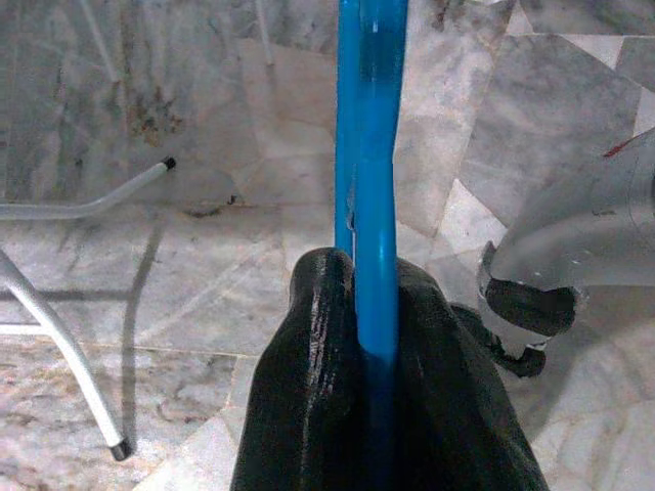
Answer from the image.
distance from camera to pixel (62, 283)?
=> Roughly 86.5 cm from the viewpoint.
Pixel (618, 153) or pixel (620, 136): which one is farther away from the camera?
=> That would be pixel (620, 136).
Need depth of pixel (174, 133) from the camera.
=> Around 98.3 cm.
dist pixel (535, 275) to pixel (174, 133)?
=> It comes to 88.7 cm.
From the camera, how far is pixel (132, 43)?
=> It's about 112.2 cm away.
